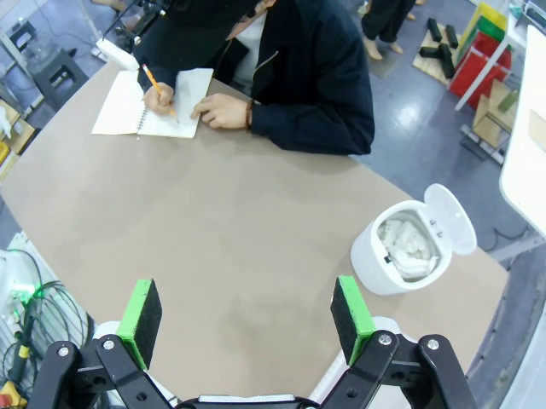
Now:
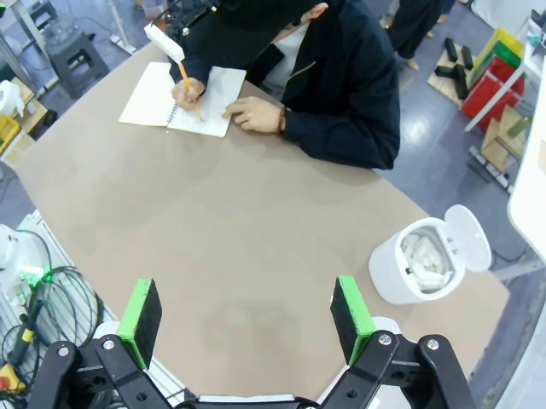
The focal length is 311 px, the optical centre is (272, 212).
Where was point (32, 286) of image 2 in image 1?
[25, 303]
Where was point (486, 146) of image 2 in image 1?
[478, 124]
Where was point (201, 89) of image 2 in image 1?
[172, 92]
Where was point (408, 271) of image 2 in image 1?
[387, 259]
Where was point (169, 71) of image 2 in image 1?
[137, 78]
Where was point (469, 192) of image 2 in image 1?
[465, 171]
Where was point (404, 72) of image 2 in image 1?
[388, 57]
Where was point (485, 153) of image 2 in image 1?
[476, 131]
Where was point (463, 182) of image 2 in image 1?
[457, 162]
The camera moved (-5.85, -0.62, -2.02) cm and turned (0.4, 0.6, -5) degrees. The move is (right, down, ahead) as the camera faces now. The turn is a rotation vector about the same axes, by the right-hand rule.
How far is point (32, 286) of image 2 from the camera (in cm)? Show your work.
Match in image 1: (25, 303)
Lens distortion: too large to triangulate
Estimated depth ~ 63.5 cm
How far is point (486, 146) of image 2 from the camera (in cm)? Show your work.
Match in image 1: (478, 124)
Lens distortion: too large to triangulate
Estimated depth ~ 153.3 cm
